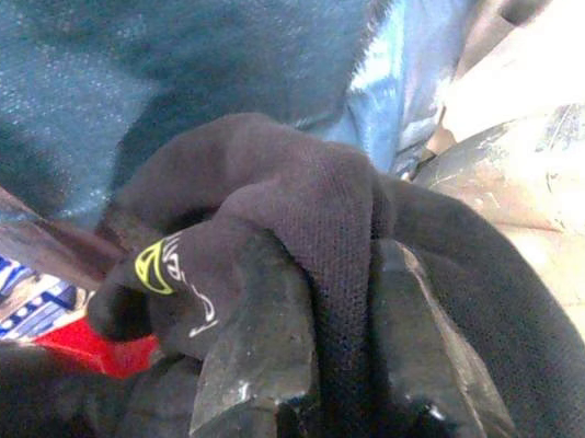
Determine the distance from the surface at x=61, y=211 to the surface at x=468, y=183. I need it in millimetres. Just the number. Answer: 347
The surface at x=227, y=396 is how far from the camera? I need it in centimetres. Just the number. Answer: 5.8
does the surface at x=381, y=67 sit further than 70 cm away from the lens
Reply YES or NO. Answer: NO
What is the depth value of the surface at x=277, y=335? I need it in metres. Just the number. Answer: 0.062
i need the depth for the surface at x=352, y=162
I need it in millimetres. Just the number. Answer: 92
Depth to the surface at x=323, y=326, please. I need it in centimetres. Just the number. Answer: 7.0
